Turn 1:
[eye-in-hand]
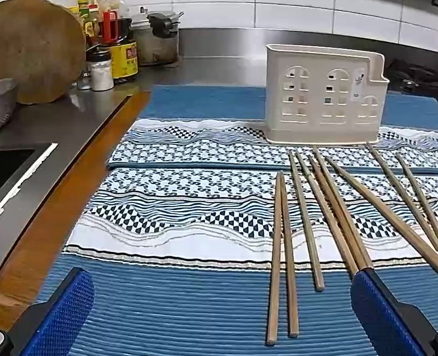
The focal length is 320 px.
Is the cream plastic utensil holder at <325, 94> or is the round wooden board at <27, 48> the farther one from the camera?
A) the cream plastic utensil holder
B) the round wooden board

B)

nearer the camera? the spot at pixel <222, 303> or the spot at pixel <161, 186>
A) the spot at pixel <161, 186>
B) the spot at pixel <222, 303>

B)

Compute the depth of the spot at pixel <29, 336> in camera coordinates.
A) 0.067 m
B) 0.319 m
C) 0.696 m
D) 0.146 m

A)

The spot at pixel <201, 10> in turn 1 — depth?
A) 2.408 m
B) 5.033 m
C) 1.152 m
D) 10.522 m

C)

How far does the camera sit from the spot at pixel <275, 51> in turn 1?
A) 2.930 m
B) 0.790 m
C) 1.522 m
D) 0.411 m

D)

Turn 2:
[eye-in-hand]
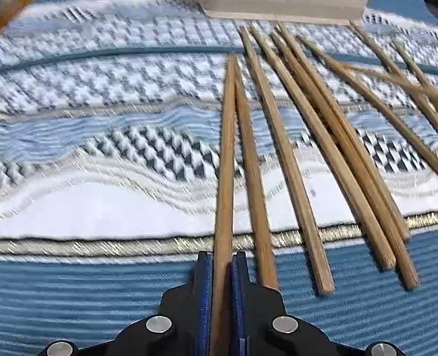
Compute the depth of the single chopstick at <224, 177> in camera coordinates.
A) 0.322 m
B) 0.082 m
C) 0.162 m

C)

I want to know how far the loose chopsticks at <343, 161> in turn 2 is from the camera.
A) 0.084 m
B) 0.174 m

B)

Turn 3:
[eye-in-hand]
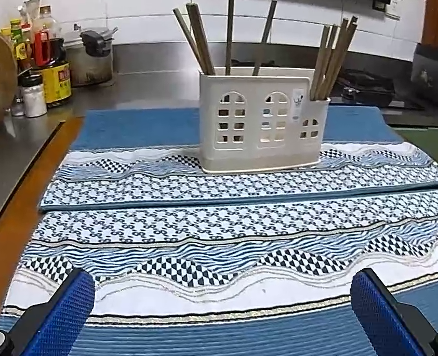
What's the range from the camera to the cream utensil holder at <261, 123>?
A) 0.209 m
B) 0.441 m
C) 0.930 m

B)

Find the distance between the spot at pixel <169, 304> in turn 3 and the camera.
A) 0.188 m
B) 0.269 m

B)

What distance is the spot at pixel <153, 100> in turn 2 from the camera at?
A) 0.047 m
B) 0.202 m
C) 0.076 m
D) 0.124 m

B)

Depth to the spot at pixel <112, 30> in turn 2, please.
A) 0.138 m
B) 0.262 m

B)

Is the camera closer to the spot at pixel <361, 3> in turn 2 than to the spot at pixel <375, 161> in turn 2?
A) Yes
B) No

B)

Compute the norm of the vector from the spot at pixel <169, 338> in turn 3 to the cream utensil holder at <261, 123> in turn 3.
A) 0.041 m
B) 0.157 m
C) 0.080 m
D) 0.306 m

D)

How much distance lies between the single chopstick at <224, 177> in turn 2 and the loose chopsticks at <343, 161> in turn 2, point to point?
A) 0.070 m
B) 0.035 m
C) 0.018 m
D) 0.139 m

A)

